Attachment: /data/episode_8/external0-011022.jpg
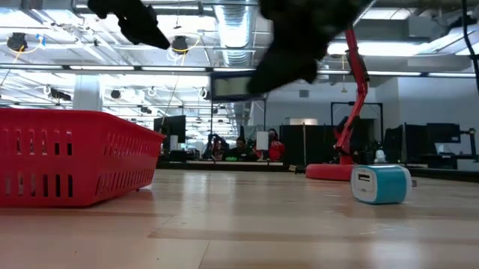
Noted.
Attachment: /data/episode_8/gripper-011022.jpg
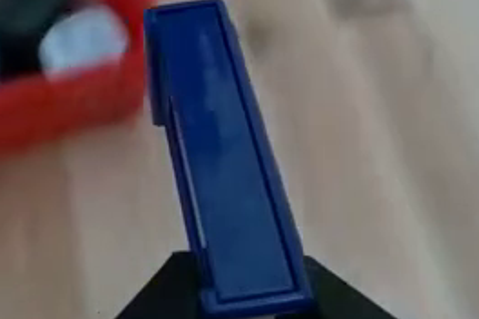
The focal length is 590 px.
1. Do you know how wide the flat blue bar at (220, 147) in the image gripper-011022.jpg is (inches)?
0.6 inches
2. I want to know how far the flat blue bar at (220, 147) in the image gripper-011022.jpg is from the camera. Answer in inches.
3.7 inches
